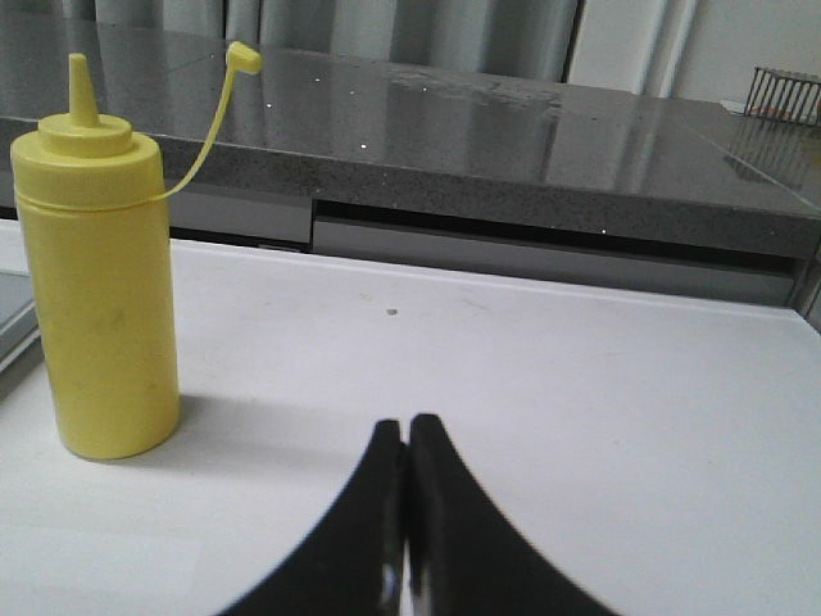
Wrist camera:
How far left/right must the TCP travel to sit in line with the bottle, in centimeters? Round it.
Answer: 14 cm left.
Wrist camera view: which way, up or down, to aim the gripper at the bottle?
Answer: Up.
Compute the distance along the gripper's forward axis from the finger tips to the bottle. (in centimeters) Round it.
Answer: 17 cm.
